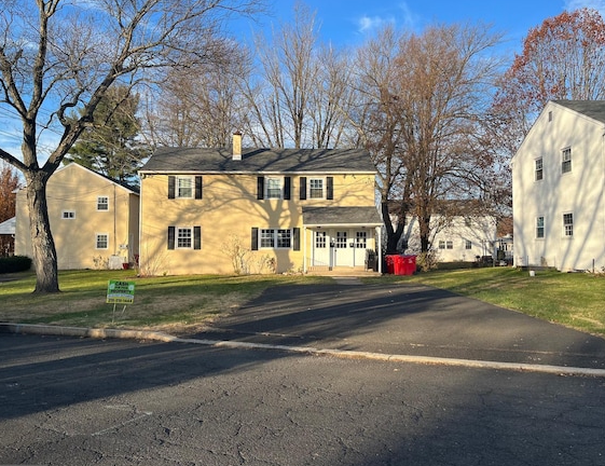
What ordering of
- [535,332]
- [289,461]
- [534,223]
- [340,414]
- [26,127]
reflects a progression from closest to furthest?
[289,461] → [340,414] → [535,332] → [26,127] → [534,223]

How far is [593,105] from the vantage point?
2267 cm

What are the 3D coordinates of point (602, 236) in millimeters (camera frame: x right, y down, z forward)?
(12186, 151, 19626)

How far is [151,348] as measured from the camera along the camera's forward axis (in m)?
8.27

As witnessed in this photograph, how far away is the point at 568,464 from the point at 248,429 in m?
2.65

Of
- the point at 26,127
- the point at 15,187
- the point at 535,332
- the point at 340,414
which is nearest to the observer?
the point at 340,414

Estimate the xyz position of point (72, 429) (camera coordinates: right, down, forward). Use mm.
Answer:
(-2080, 1782, 4431)

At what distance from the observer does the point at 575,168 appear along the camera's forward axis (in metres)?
21.5

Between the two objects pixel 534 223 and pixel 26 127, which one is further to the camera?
pixel 534 223

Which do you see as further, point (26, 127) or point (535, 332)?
point (26, 127)

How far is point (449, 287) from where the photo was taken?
17357mm

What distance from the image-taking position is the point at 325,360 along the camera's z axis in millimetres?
7403

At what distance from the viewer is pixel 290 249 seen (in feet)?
84.1

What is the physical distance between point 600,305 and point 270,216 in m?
17.1

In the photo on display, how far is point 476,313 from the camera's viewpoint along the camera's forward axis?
11.3 m

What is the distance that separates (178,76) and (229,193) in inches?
379

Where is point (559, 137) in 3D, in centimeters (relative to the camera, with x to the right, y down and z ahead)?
(1217, -453, 2286)

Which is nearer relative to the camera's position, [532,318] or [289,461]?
[289,461]

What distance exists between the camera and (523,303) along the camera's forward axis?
1249 centimetres

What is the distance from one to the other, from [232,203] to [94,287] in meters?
9.37

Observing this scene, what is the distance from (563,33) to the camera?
34260 millimetres

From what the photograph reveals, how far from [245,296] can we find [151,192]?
13.1 meters

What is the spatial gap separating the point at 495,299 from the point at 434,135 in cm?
1822
